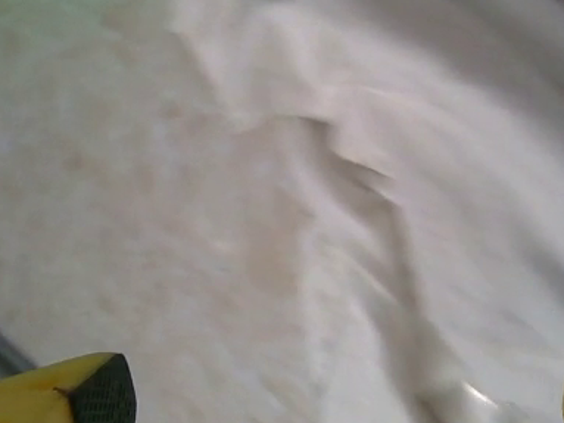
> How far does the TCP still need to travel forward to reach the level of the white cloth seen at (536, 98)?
The white cloth seen at (536, 98) is 0.138 metres ahead.
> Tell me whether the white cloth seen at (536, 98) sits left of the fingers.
No
